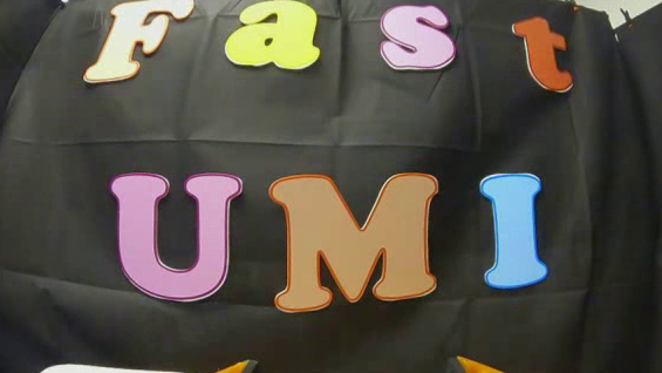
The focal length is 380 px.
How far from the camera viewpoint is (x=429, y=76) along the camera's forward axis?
78.1cm

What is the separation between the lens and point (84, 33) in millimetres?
815

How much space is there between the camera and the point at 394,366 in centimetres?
68.8

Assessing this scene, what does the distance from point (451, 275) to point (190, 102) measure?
27.84 inches

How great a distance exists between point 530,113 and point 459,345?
0.61 metres

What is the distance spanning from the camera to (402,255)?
71.8 cm

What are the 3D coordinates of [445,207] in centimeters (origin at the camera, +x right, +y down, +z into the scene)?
(23.5, 4.8, 73.3)

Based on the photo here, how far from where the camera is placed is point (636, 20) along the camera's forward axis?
643 millimetres

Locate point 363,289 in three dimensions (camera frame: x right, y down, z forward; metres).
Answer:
(0.063, 0.233, 0.713)

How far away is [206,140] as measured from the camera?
0.75m

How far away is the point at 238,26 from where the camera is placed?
825 mm

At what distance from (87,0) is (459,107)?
1177mm

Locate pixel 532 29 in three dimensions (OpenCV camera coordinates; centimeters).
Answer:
(51.5, -46.6, 77.9)

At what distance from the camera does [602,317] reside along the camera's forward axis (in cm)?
62.9

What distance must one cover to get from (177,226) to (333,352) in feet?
1.43

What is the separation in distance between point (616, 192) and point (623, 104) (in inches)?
10.34

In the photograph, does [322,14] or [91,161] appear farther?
[322,14]

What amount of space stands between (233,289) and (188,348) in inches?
7.47

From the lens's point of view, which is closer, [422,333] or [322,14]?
[422,333]

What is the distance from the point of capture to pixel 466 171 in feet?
2.42
